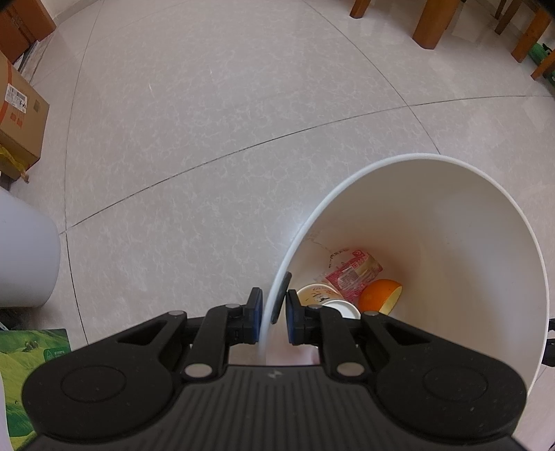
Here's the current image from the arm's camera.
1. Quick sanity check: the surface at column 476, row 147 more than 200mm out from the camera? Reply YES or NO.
YES.
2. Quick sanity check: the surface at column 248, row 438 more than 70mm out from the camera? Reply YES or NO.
NO.
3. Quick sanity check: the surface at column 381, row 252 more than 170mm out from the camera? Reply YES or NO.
YES.
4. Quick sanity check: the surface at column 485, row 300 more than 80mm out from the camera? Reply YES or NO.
YES.
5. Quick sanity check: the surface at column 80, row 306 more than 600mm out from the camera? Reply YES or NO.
NO.
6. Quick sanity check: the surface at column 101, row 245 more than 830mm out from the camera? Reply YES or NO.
NO.
